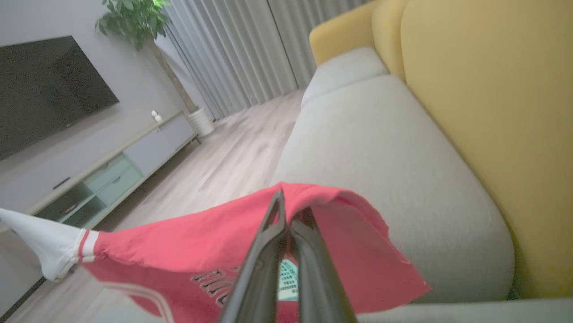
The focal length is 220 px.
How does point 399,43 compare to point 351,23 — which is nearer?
point 399,43

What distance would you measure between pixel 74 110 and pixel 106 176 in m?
0.749

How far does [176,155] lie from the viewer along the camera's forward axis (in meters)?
3.130

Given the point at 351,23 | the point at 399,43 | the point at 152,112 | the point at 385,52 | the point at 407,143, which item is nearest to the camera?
the point at 407,143

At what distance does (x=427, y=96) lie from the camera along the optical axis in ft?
2.646

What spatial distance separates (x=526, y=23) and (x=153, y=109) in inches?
135.31

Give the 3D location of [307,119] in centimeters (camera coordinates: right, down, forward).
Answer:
(10.1, -29.6, 108.6)

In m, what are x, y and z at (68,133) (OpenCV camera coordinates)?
(-2.026, -0.420, 1.970)

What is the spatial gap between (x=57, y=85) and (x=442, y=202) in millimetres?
2944

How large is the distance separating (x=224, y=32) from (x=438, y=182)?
371.3 cm

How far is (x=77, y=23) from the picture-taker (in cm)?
219.1

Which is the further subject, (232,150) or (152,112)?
(152,112)

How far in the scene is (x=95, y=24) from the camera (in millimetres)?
2364

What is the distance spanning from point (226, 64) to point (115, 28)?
57.24 inches

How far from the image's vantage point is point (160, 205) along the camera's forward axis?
6.328ft

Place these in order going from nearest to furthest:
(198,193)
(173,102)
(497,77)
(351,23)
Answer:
(497,77)
(198,193)
(351,23)
(173,102)

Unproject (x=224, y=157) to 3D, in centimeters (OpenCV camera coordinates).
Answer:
(-62.5, -21.7, 222.8)

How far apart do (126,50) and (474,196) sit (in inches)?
144.12

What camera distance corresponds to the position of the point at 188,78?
11.717 ft

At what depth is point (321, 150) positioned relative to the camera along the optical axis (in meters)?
0.750

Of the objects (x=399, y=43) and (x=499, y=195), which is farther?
(x=399, y=43)

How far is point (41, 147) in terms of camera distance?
1764 mm

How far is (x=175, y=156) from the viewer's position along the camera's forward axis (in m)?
3.085
